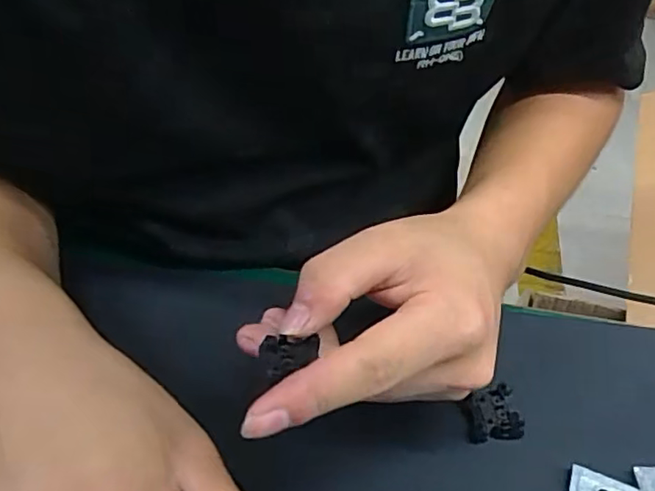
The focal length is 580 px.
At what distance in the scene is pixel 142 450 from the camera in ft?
0.615

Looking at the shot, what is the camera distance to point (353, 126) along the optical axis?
309 millimetres

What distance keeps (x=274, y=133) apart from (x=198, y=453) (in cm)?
16.3

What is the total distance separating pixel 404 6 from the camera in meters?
0.247

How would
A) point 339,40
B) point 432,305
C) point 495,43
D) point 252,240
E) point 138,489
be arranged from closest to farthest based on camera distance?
1. point 138,489
2. point 432,305
3. point 339,40
4. point 495,43
5. point 252,240

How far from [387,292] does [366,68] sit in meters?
0.109

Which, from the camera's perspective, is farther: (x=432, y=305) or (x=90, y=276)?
(x=90, y=276)

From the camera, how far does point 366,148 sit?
0.328 m

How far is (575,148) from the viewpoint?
1.087 ft

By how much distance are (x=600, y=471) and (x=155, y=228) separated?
9.94 inches

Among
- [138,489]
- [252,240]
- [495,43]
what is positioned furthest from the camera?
[252,240]

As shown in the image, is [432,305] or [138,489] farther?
[432,305]

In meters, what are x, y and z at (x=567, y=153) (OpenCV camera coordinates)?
(0.137, -0.053, 0.322)

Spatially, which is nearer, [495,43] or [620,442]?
[620,442]

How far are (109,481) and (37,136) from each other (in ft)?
0.581

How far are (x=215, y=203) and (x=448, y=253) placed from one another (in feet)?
0.515

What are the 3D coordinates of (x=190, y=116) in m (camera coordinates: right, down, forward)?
(-0.067, -0.064, 0.288)

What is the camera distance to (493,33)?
28.3 cm

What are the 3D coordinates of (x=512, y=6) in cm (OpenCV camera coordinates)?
(8.9, -11.5, 27.1)

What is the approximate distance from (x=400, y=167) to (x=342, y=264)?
5.83 inches

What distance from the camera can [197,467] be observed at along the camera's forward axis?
21.0cm

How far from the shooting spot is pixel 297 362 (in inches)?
8.67

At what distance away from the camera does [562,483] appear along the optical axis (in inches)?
9.86
